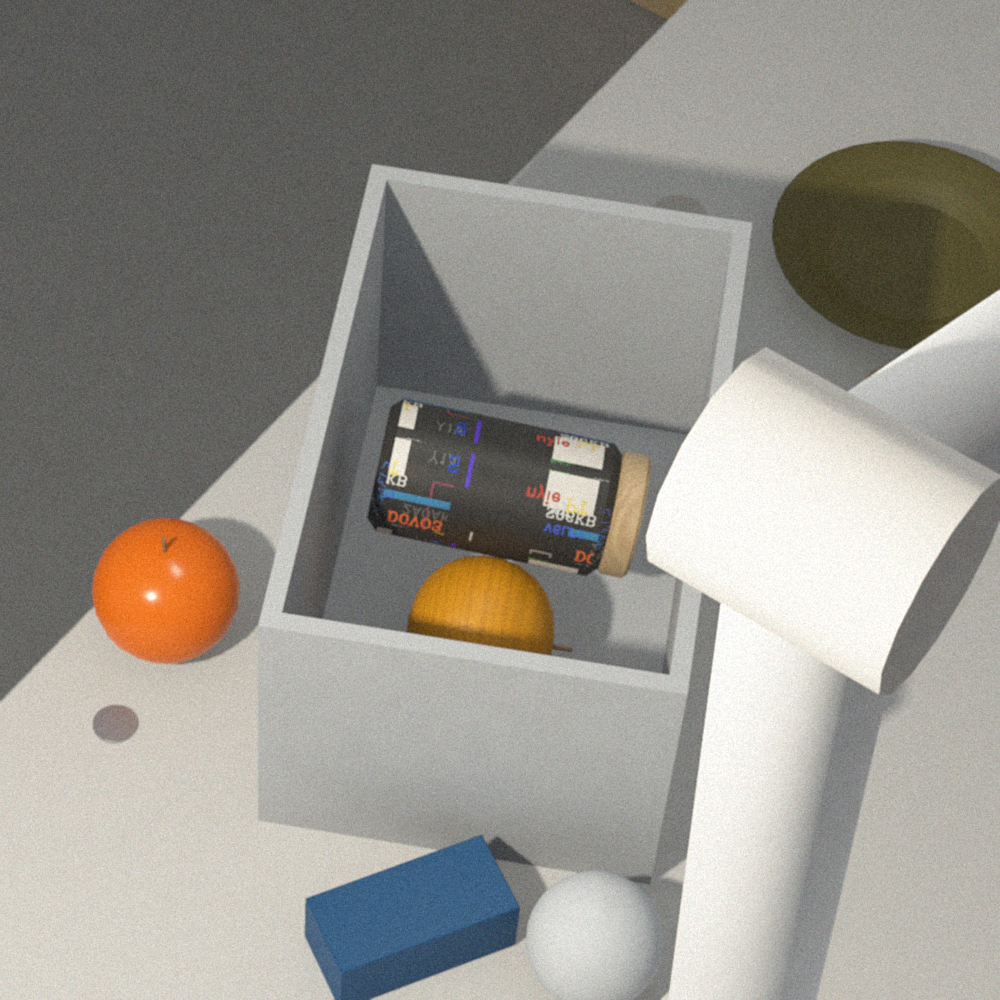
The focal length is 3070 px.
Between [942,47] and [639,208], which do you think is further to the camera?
[942,47]

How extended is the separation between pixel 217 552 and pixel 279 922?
0.640 ft

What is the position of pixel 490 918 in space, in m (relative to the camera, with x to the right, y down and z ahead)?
(-0.005, 0.202, 1.478)

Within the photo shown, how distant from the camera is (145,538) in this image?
1.566 m

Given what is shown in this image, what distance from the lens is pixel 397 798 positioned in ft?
4.957

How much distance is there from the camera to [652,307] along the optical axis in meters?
1.637

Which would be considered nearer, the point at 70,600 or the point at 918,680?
the point at 918,680

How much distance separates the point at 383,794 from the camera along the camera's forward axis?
151.0 cm

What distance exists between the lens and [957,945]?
5.013ft

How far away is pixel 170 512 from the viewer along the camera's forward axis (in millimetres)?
2692

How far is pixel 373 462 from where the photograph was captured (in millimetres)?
1688

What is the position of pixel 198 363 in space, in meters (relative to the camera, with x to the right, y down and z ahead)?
(-0.275, -0.125, 2.798)

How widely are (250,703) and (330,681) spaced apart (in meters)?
0.160

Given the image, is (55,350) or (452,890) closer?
(452,890)

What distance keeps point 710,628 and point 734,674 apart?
69.6cm

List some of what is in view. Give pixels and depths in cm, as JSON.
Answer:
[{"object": "plate", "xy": [891, 238], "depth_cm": 181.5}, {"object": "jar", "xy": [508, 490], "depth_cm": 153.5}]

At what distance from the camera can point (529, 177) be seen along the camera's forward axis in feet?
6.012

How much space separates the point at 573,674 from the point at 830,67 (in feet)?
2.076
